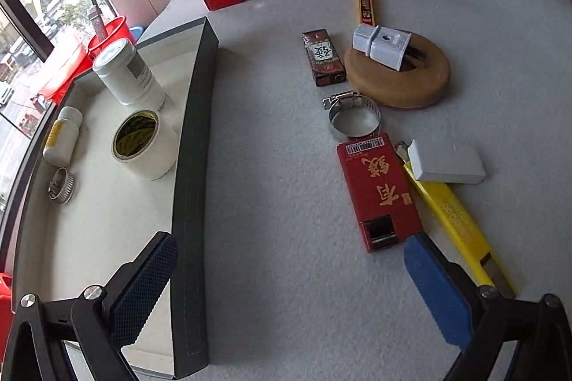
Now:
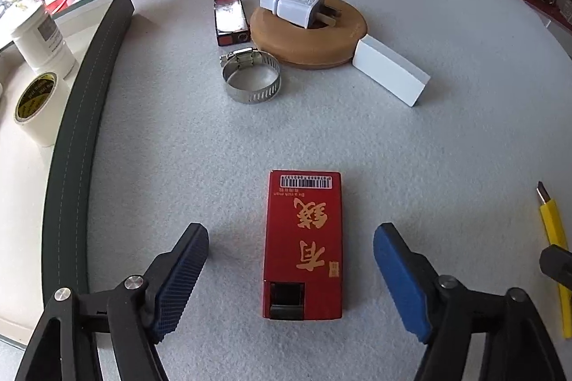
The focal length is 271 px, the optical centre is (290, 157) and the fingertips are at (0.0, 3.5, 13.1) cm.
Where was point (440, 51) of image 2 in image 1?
[512, 81]
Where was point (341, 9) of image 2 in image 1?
[426, 50]
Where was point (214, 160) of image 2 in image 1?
[328, 199]
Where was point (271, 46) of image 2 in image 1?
[369, 90]
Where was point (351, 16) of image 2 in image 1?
[435, 56]
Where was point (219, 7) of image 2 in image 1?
[310, 45]
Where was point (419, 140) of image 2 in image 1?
[499, 173]
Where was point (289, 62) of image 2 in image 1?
[386, 104]
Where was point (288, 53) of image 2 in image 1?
[385, 96]
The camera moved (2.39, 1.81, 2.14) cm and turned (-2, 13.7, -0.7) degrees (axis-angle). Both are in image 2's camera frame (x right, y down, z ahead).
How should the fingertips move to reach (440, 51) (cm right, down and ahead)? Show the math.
Match in image 1: (512, 81)
Lens distortion: noticeable, but triangulation still works here
Without the rotation = (512, 81) rotated by (2, -13.7, 0.7) degrees = (422, 84)
Parallax in y = 84 - 51 = 33 px
Pixels from centre = 84 - 157 = -73 px
Depth = (focal length × move down - pixels from centre × move ahead) / parallax = (271 × 1.81 - (-73) × 2.14) / 33 = (490.51 - (-156.22)) / 33 = 646.73 / 33 = 19.6 cm
Right of the camera ≈ 13.0 cm
Down from the camera ≈ -9.2 cm
From the fingertips = (right, down, depth) - fingertips = (13.0, -9.2, 19.6) - (0.0, 3.5, 13.1) = (13.0, -12.7, 6.5) cm
Between the fingers? no
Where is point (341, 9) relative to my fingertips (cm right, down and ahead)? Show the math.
Match in image 1: (426, 50)
Lens distortion: noticeable, but triangulation still works here
Without the rotation = (426, 50) rotated by (2, -13.7, 0.7) degrees = (355, 50)
Parallax in y = 50 - 9 = 41 px
Pixels from centre = 50 - 157 = -107 px
Depth = (focal length × move down - pixels from centre × move ahead) / parallax = (271 × 1.81 - (-107) × 2.14) / 41 = (490.51 - (-228.98)) / 41 = 719.49 / 41 = 17.5 cm
Right of the camera ≈ 3.7 cm
Down from the camera ≈ -10.8 cm
From the fingertips = (right, down, depth) - fingertips = (3.7, -10.8, 17.5) - (0.0, 3.5, 13.1) = (3.7, -14.3, 4.4) cm
Between the fingers? no
